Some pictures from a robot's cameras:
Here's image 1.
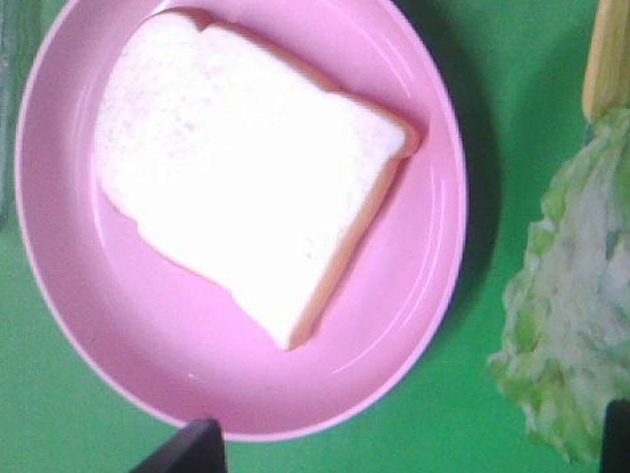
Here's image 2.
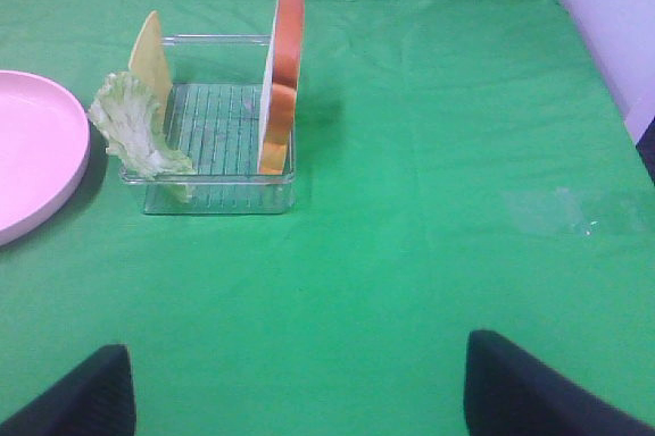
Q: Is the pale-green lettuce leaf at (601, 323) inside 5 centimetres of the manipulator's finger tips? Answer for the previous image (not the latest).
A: no
